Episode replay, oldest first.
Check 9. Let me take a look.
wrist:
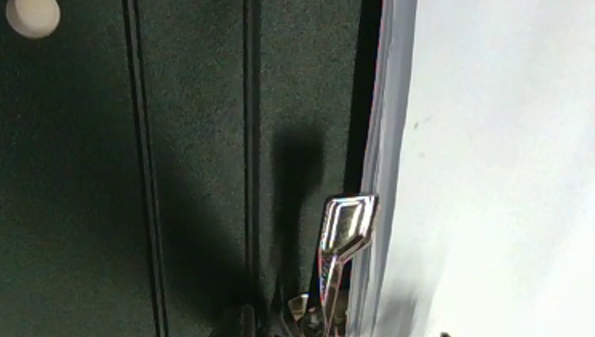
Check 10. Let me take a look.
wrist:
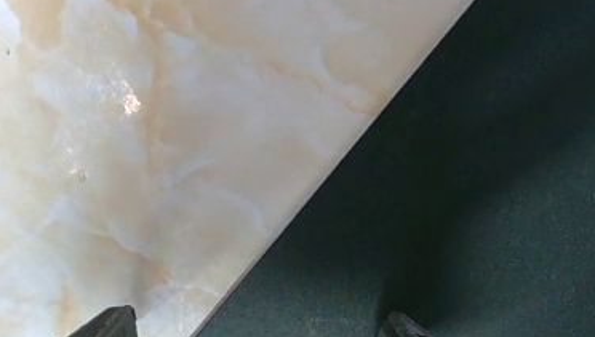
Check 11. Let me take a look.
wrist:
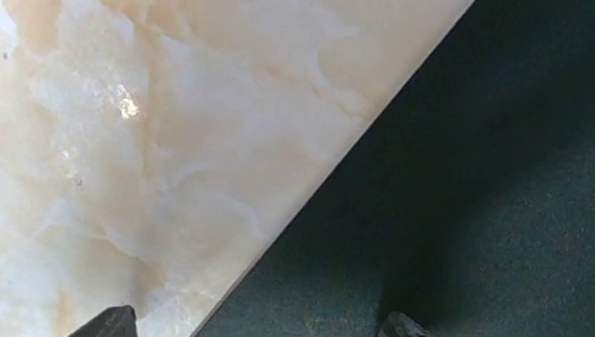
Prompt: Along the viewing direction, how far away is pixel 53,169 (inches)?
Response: 6

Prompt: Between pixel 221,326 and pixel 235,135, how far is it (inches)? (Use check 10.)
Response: 2

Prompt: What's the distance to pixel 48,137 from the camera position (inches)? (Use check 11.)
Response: 5

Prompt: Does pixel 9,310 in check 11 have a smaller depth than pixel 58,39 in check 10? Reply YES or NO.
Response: NO

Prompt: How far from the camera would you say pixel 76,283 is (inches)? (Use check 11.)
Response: 6

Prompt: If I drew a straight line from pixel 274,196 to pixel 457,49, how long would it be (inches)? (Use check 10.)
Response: 2

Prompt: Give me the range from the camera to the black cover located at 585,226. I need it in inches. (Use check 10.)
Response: 6

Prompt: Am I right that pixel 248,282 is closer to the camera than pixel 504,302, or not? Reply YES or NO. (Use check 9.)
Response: YES

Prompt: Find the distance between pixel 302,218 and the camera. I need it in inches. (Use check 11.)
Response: 6

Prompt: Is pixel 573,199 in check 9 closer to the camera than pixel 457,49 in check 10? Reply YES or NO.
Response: NO

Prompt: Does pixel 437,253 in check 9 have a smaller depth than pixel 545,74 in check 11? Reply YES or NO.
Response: NO

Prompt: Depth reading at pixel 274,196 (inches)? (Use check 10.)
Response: 6

